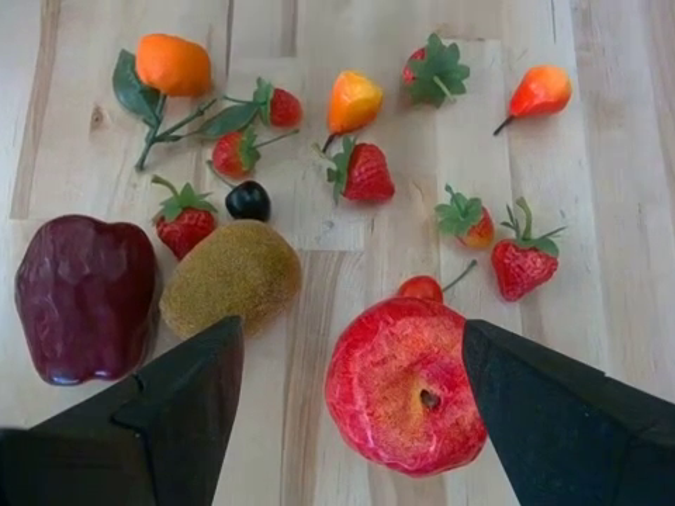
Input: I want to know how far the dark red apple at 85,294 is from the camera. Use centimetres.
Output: ~20.1 cm
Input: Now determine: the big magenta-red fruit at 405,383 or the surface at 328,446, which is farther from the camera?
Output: the surface at 328,446
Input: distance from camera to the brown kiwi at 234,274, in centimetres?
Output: ~21.0 cm
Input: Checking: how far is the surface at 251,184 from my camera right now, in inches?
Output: ~10.0 in
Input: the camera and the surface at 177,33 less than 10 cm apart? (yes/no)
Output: no
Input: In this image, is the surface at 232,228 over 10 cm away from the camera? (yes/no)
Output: yes
